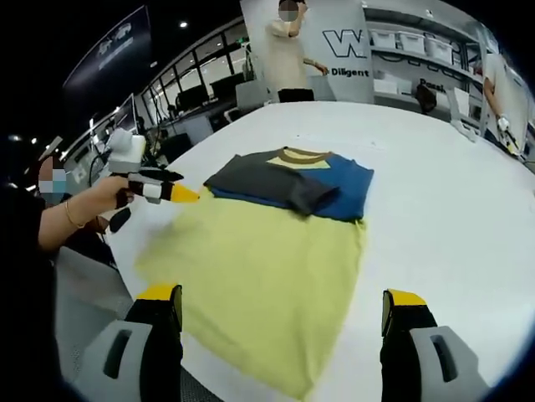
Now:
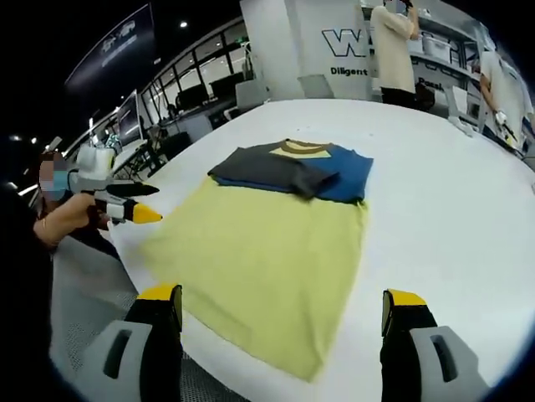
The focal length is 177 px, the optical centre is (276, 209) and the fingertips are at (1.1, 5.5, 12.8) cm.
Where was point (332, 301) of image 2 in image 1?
[326, 323]
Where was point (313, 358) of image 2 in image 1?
[304, 381]
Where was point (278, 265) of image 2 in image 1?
[273, 287]
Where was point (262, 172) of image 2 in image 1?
[259, 184]
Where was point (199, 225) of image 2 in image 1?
[193, 241]
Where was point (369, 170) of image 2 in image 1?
[369, 184]
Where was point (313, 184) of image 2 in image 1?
[311, 200]
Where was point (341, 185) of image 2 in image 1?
[340, 201]
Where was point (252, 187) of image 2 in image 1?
[248, 200]
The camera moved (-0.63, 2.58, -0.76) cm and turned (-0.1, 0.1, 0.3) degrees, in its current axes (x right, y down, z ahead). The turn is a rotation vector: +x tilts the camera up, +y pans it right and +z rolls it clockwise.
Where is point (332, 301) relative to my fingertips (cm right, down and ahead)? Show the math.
In image 1: (326, 323)
Lens distortion: too large to triangulate
Estimated depth: about 16.0 cm
Right of the camera: about 5.8 cm
Down from the camera: about 9.6 cm
Offset = (right, down, depth) - fingertips = (5.8, 9.6, 16.0) - (1.1, 5.5, 12.8) = (4.7, 4.1, 3.2) cm
Between the fingers? no
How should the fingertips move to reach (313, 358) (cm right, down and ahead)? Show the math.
In image 1: (304, 381)
Lens distortion: too large to triangulate
Estimated depth: about 12.0 cm
Right of the camera: about 3.5 cm
Down from the camera: about 14.1 cm
Offset = (right, down, depth) - fingertips = (3.5, 14.1, 12.0) - (1.1, 5.5, 12.8) = (2.4, 8.6, -0.8) cm
Between the fingers? no
